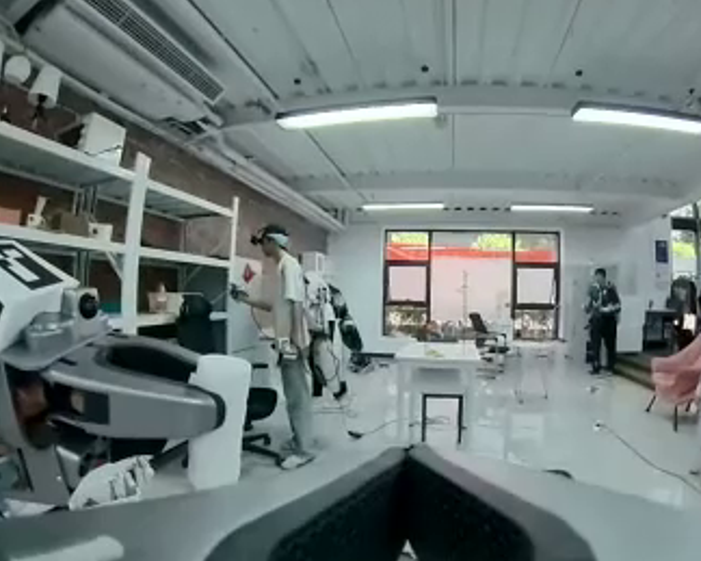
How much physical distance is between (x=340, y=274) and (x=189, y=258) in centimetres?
290.7

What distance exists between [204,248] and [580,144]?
159.22 inches

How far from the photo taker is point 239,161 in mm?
3119

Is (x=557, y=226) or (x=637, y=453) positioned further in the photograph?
(x=557, y=226)

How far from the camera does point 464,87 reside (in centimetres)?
220.4

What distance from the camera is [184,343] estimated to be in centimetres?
194.2

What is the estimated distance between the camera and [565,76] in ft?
6.08

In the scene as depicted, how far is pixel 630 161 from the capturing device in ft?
9.30

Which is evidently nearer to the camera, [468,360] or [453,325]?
[468,360]

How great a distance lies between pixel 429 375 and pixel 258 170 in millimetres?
2693

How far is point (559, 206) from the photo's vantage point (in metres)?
3.82

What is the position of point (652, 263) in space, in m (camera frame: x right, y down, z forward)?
(4.878, -0.308, 3.950)

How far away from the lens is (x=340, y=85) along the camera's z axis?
2.43 meters

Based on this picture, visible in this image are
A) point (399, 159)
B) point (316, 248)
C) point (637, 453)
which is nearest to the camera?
point (637, 453)

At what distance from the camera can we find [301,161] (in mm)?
4040

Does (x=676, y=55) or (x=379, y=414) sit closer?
(x=676, y=55)

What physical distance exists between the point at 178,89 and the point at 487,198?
12.905ft

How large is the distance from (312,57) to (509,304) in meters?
3.98

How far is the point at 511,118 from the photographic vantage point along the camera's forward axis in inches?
100.73

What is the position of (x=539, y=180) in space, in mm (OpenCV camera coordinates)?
(2406, -1316, 3659)

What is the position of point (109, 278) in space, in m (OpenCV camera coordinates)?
(-1.764, -0.020, 2.179)

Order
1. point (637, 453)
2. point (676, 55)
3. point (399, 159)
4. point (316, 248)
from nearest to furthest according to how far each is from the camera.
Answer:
point (676, 55), point (637, 453), point (399, 159), point (316, 248)

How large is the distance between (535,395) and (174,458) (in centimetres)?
376.5
